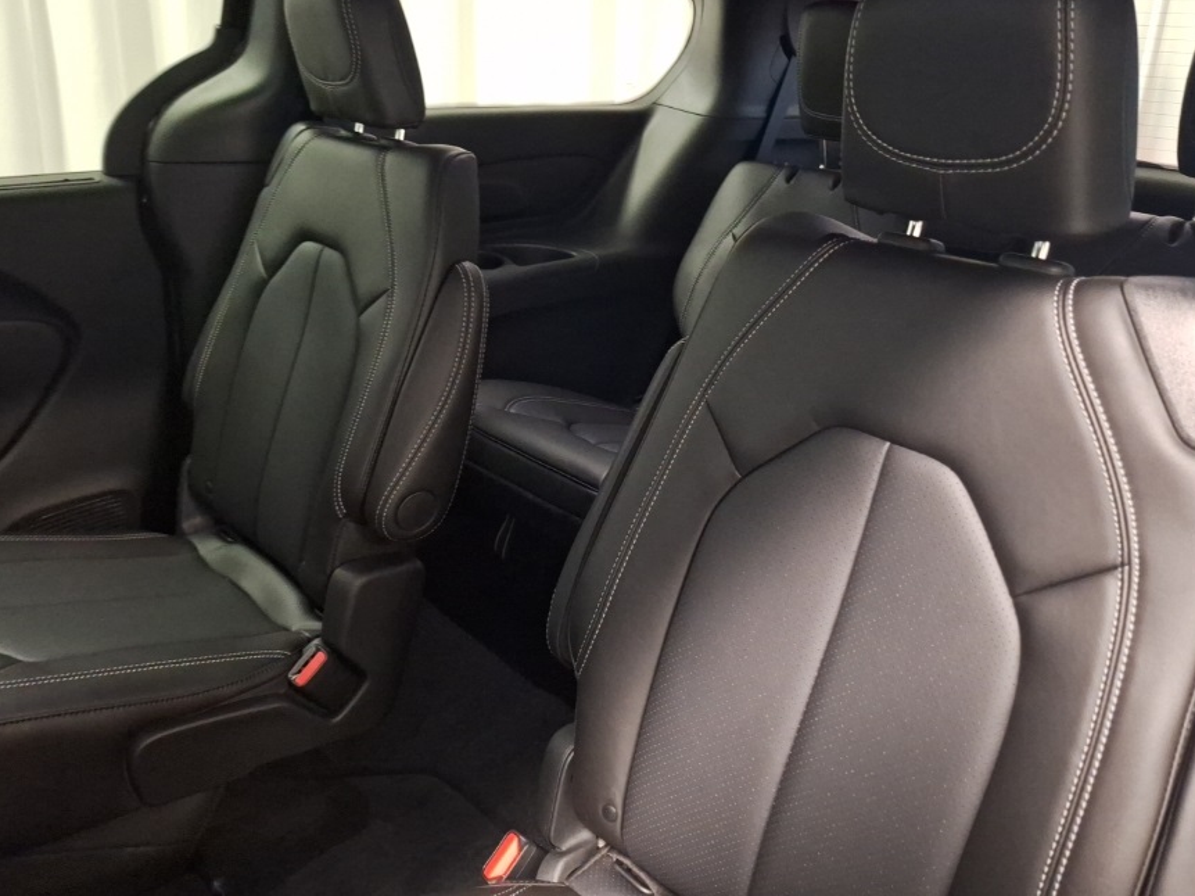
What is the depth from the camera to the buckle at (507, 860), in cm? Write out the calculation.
Opposite edges: (524, 835), (490, 884)
Real span across the view ≈ 5.7 cm
Apparent span = √((524 − 490)² + (884 − 835)²) = 60 px
Focal length ≈ 940 px
Depth = focal length × real span / apparent span = 940 × 5.7 / 60 = 89.3 cm
